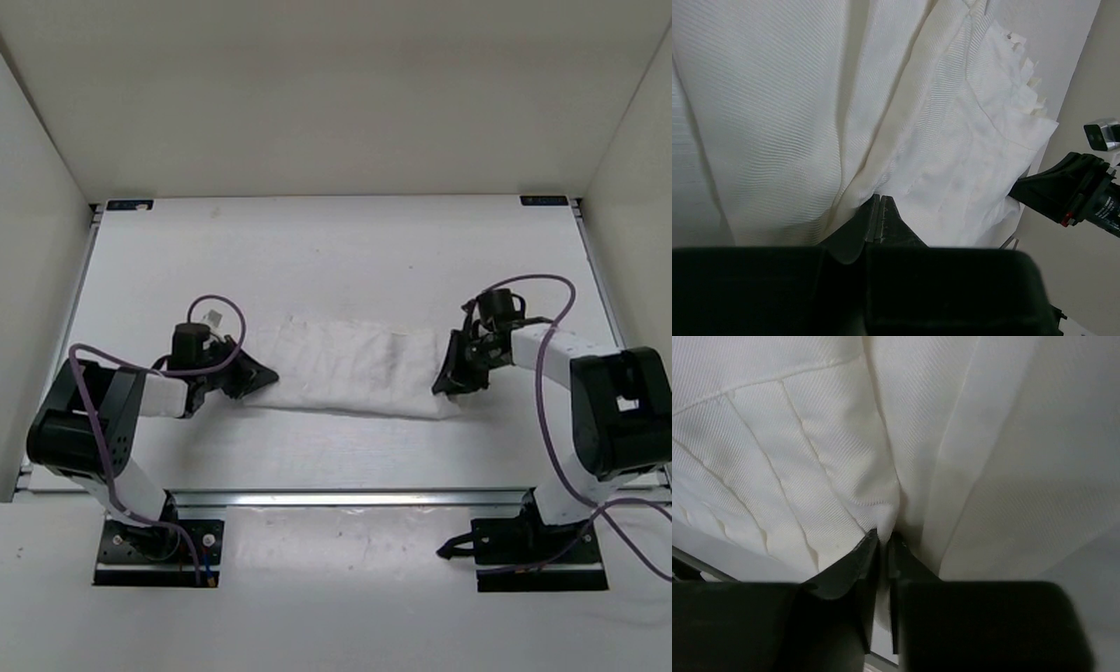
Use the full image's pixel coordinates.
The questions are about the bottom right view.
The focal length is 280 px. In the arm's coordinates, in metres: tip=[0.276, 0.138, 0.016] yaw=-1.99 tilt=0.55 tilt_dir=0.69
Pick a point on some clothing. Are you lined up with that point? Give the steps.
Clothing: pixel (813, 441)
Going straight down, the gripper lands at: (884, 538)
Error right in the image ≈ -0.030 m
Error up in the image ≈ 0.053 m
Image right, in the arm's axes = (cos(yaw), sin(yaw)) = (cos(-1.99), sin(-1.99)) = (-0.407, -0.913)
Image up, in the arm's axes = (-sin(yaw), cos(yaw)) = (0.913, -0.407)
Move = error right × image right + error up × image up = -0.030 × (-0.407, -0.913) + 0.053 × (0.913, -0.407) = (0.061, 0.006) m
New position = tip + move = (0.276, 0.138) + (0.061, 0.006) = (0.337, 0.144) m
Distance to move = √(0.061² + 0.006²) = 0.061 m
Lined up (within 0.02 m)? 0.061 ≥ 0.02, so no
